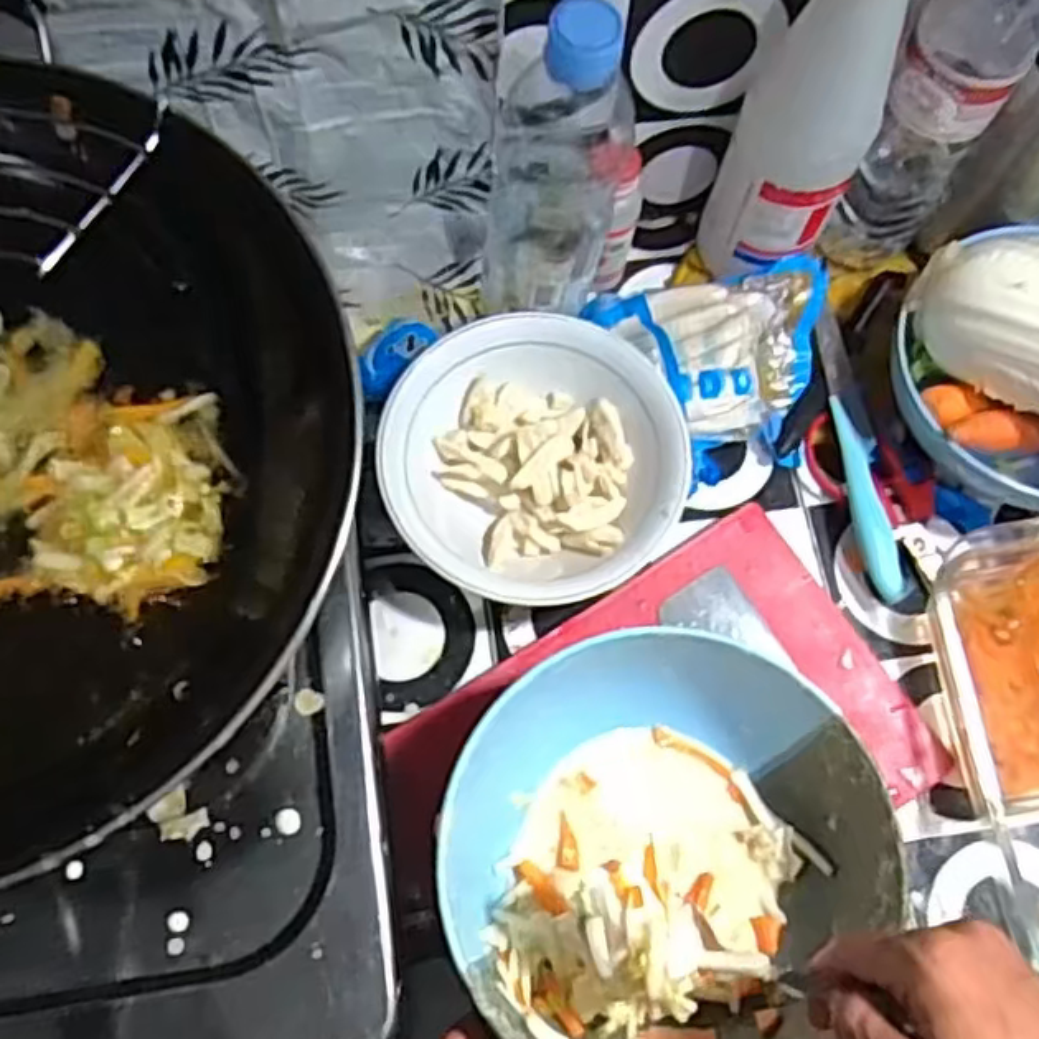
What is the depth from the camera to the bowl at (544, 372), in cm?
54.6
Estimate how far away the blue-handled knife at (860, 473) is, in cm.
56.8
